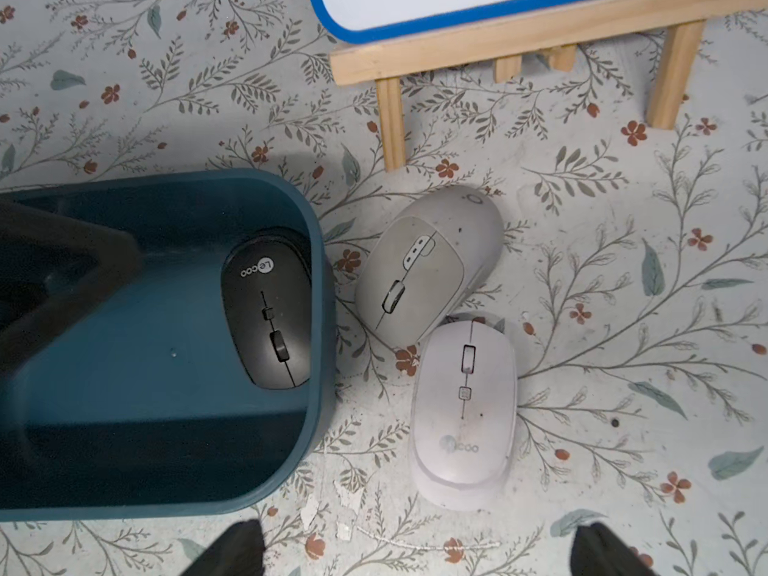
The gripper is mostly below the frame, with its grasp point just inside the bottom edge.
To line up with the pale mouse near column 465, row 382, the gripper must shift right.
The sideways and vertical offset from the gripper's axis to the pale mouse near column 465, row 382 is 0.023 m right and 0.048 m down.
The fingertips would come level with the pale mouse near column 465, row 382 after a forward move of 0.125 m.
